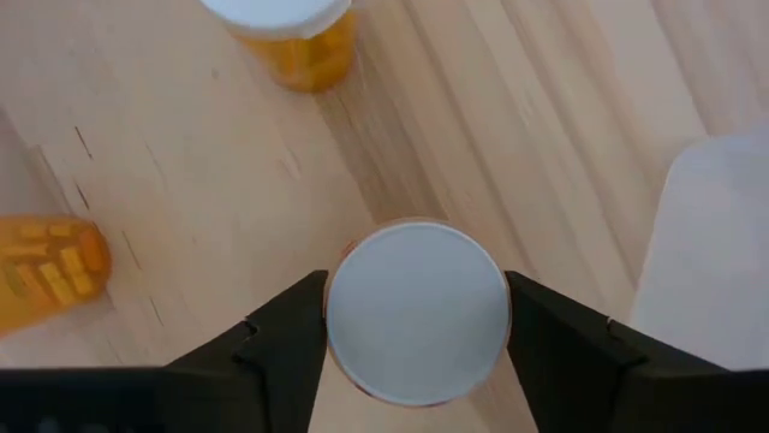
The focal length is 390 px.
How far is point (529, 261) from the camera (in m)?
0.162
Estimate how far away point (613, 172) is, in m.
0.161
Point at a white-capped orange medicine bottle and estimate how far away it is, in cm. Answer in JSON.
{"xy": [297, 31], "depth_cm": 9.5}
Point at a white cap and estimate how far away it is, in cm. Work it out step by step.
Position in the image: (417, 301)
Edges: (412, 223), (424, 406)
Size in pixels = sqrt((424 - 412)**2 + (406 - 223)**2) = 183 px
Physical size ~ 4.4 cm
Distance from the camera = focal length * physical size / size in pixels = 390 * 4.4 / 183 = 9.4 cm
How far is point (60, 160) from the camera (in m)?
0.159
